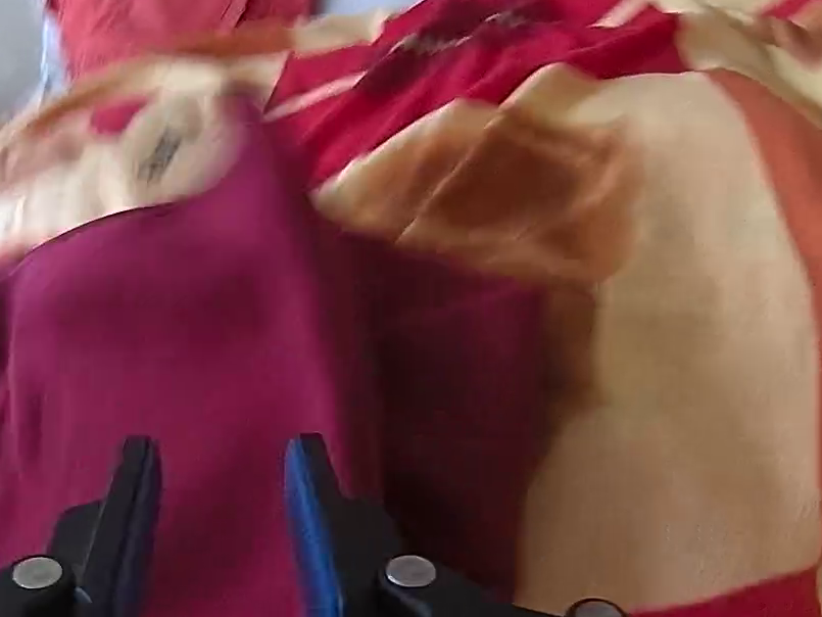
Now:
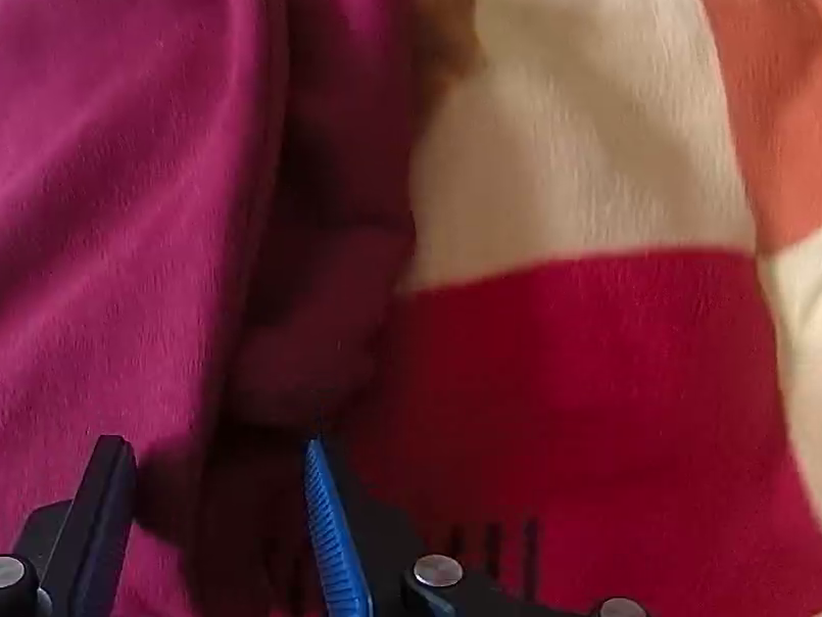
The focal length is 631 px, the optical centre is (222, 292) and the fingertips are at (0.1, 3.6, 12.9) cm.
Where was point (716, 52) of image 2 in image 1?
[816, 346]
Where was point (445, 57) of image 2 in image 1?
[565, 387]
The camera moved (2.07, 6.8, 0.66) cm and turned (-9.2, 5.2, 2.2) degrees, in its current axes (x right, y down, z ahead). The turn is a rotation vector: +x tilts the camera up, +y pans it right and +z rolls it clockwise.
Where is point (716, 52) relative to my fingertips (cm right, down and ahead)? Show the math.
Match in image 1: (816, 346)
Lens distortion: too large to triangulate
Estimated depth ≈ 15.1 cm
Right of the camera ≈ 16.6 cm
Down from the camera ≈ -8.0 cm
From the fingertips = (right, down, depth) − fingertips = (16.6, -8.0, 15.1) − (0.1, 3.6, 12.9) = (16.5, -11.6, 2.2) cm
Between the fingers? no
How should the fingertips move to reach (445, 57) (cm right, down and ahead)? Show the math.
Match in image 1: (565, 387)
Lens distortion: too large to triangulate
Estimated depth ≈ 17.4 cm
Right of the camera ≈ 6.8 cm
Down from the camera ≈ -7.1 cm
From the fingertips = (right, down, depth) − fingertips = (6.8, -7.1, 17.4) − (0.1, 3.6, 12.9) = (6.7, -10.7, 4.5) cm
Between the fingers? no
